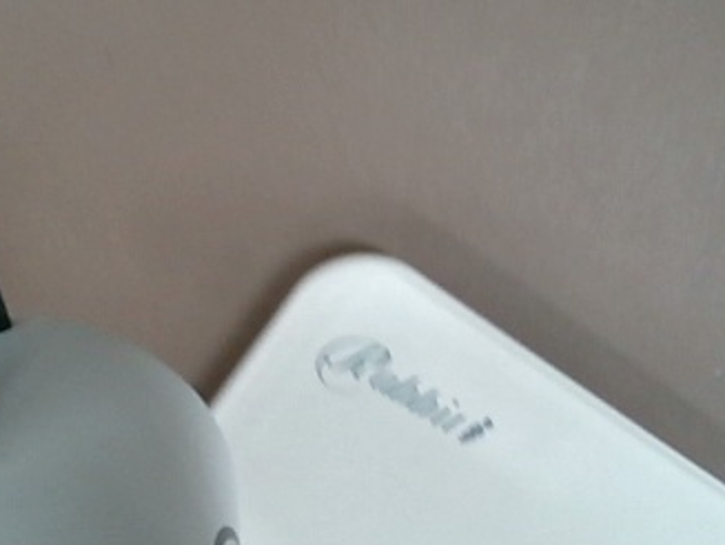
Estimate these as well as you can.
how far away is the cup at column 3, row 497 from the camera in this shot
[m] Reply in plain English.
Depth: 0.106 m.

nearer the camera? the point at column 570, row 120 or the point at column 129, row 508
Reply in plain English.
The nearer one is the point at column 129, row 508.

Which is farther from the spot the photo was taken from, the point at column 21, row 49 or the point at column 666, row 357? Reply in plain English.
That's the point at column 666, row 357.

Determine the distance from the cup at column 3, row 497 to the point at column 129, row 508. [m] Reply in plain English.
Looks like 0.018 m.

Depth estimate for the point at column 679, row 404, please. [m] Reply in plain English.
Approximately 0.409 m.

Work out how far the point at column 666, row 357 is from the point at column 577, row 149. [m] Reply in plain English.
~0.110 m

